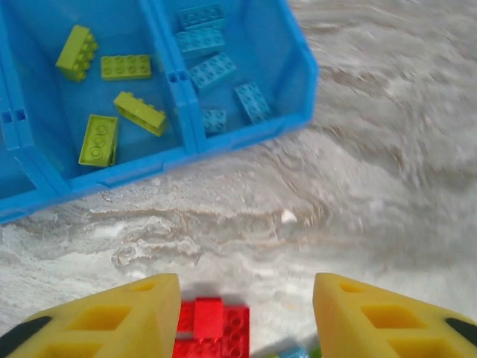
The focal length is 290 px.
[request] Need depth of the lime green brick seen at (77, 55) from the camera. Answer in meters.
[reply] 0.37 m.
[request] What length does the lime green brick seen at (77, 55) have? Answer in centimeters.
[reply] 7 cm.
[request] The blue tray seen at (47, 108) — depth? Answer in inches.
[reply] 13 in.
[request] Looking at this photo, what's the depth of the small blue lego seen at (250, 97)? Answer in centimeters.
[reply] 40 cm.
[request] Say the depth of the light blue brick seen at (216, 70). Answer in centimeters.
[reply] 41 cm.
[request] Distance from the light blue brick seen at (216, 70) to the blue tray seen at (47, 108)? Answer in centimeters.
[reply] 21 cm.
